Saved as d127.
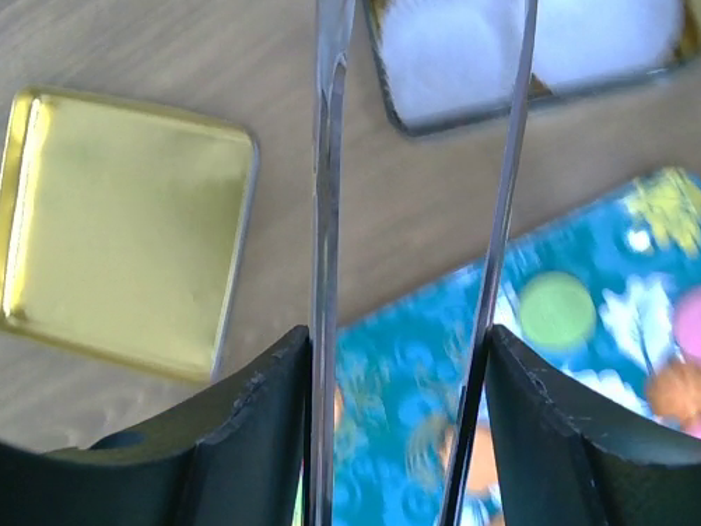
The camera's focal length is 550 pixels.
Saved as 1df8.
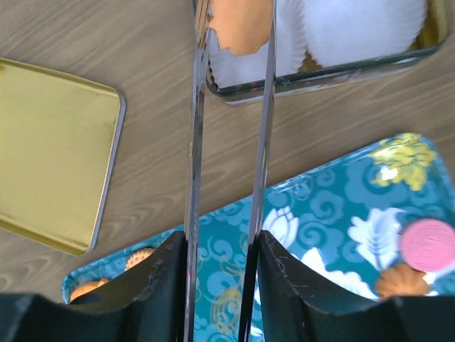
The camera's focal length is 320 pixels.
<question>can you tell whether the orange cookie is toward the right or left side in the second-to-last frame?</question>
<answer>Right.</answer>
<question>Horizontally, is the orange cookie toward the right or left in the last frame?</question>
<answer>Right.</answer>
